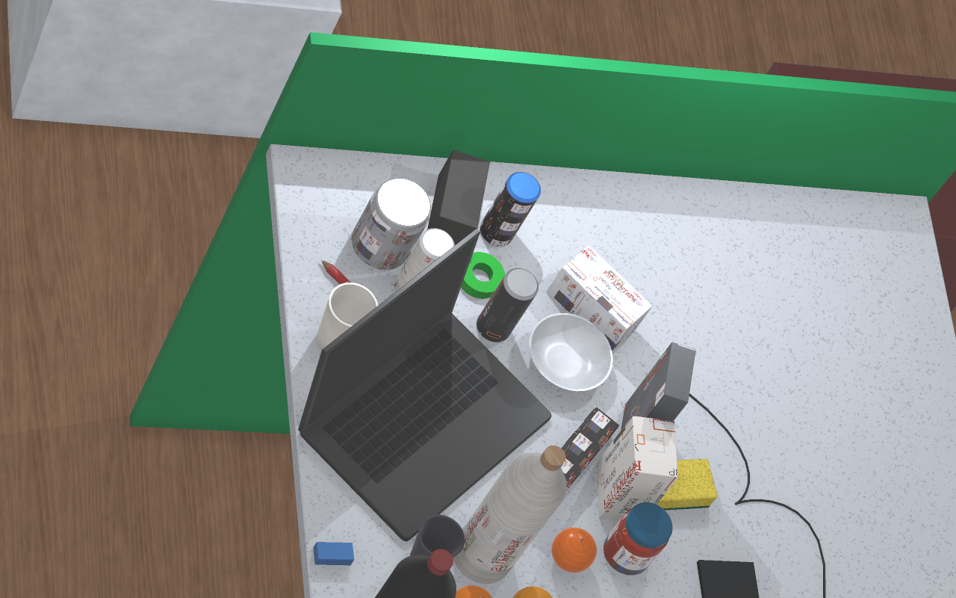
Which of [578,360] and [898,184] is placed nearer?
[578,360]

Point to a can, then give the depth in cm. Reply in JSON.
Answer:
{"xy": [507, 305], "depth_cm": 445.5}

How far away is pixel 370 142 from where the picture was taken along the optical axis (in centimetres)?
462.1

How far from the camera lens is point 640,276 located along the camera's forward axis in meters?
4.686

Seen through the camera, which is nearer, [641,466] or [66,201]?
[641,466]

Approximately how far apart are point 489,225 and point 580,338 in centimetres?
21.6

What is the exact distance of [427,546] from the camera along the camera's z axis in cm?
433.4

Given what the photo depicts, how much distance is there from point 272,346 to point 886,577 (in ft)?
3.791

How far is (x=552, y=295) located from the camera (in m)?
4.611

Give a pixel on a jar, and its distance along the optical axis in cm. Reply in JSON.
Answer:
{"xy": [638, 538], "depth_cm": 433.4}

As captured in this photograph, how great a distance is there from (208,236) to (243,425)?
39.3 cm

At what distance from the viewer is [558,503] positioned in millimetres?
4160

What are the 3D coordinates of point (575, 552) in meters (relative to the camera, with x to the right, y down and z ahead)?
(0.136, 0.355, 4.344)

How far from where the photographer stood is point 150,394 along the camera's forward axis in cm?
524.2

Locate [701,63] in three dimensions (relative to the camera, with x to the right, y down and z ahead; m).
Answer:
(0.442, -0.464, 6.140)

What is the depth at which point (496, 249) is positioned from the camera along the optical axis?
462.8 cm

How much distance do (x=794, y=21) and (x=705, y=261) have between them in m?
1.639

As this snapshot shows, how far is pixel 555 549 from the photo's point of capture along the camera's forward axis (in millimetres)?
4359
